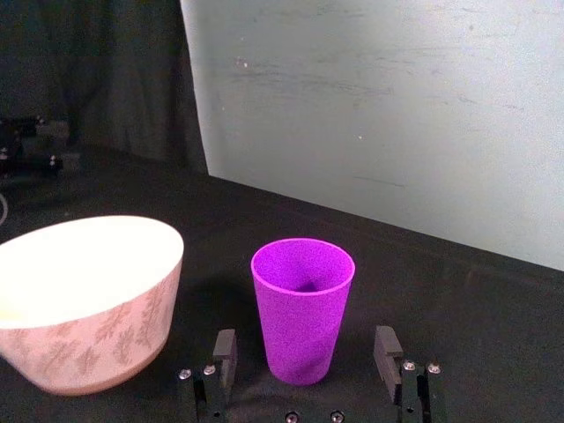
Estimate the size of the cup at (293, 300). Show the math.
Actual size ~ 9.8 cm
Opposite edges: (274, 374), (310, 239)
Apparent size = sqrt((310 - 274)**2 + (374 - 239)**2) = 140 px
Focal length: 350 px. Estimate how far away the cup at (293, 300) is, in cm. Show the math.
Distance = focal length * actual size / apparent size = 350 * 9.8 / 140 = 24.5 cm
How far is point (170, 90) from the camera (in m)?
0.906
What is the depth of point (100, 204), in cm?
51.8
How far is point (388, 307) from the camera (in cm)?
31.7
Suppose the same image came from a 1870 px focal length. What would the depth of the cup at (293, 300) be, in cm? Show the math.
Distance = focal length * actual size / apparent size = 1870 * 9.8 / 140 = 130.9 cm
